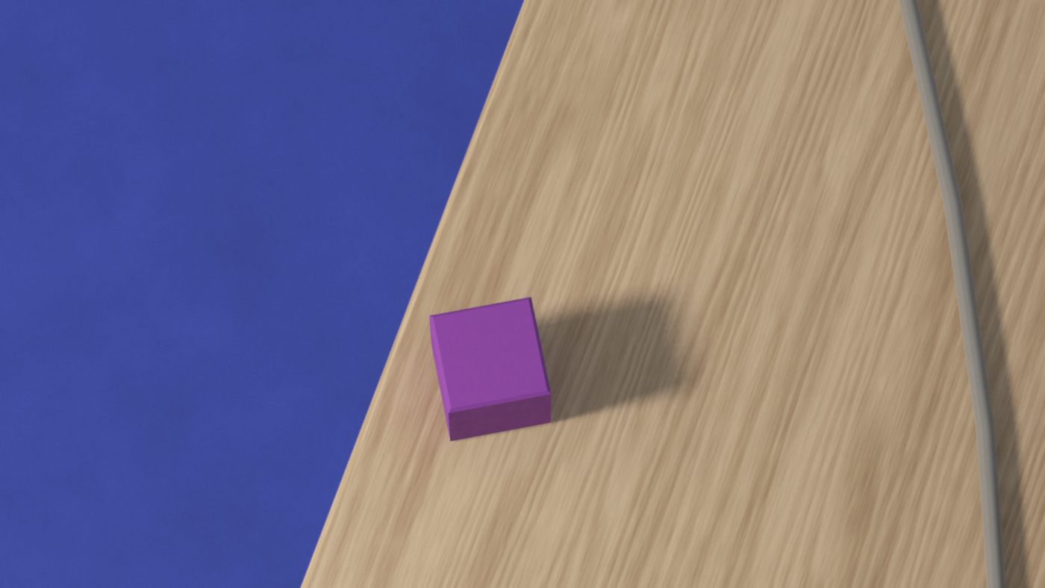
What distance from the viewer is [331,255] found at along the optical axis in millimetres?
2131

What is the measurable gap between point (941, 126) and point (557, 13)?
12.3 cm

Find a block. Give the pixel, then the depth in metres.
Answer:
(490, 368), 1.170 metres

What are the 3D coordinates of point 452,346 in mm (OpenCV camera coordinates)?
(-20, 15, 1172)

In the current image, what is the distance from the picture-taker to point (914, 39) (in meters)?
1.230

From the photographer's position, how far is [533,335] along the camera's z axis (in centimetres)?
117.3

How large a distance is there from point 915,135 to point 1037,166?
3.8 centimetres

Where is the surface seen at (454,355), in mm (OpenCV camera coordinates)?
(-20, 18, 1171)

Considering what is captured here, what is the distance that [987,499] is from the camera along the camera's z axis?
3.881 feet

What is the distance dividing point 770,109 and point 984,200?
0.071 metres

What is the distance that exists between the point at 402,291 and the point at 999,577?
0.974 m

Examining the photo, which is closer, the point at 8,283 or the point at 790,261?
the point at 790,261

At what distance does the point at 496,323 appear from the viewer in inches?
46.23

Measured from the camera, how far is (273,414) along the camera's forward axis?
210.3 cm

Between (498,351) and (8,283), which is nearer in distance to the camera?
(498,351)

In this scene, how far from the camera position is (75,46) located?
2.170 meters

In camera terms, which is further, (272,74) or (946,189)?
(272,74)

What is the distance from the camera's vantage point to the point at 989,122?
48.30 inches
